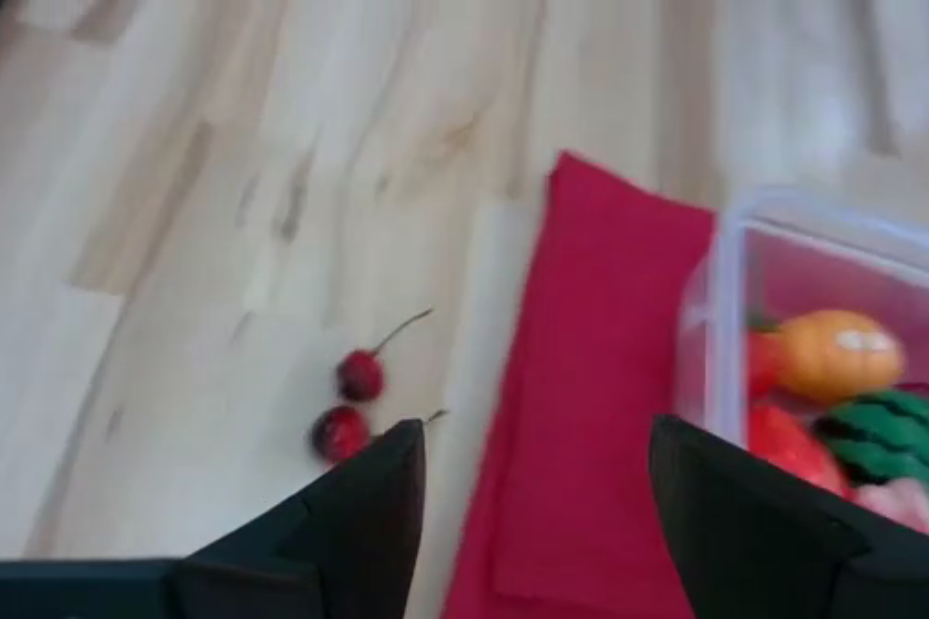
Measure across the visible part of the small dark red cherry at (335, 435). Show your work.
Physical span ≈ 2.1 cm
Endpoints: (315, 450), (362, 418)
Apparent span = sqrt((362 - 315)^2 + (450 - 418)^2) = 57 px
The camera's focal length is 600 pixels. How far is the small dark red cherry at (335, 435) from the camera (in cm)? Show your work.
Distance from the camera = focal length * physical span / apparent span = 600 * 2.1 / 57 = 22.1 cm
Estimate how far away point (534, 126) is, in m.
0.319
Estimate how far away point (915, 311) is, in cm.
29.2
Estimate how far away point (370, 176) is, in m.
0.285
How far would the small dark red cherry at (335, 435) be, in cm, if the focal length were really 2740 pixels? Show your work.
Distance from the camera = focal length * physical span / apparent span = 2740 * 2.1 / 57 = 100.9 cm
